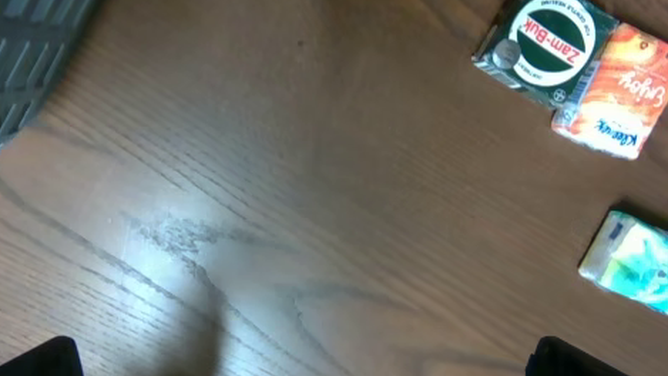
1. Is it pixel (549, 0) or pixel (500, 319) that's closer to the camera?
pixel (549, 0)
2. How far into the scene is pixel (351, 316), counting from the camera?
0.351 m
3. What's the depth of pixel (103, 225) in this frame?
0.318 m
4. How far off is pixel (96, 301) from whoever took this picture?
0.328 m
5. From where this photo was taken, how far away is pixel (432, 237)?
0.345 m
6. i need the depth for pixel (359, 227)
0.338 m
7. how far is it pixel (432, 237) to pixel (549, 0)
0.170 m
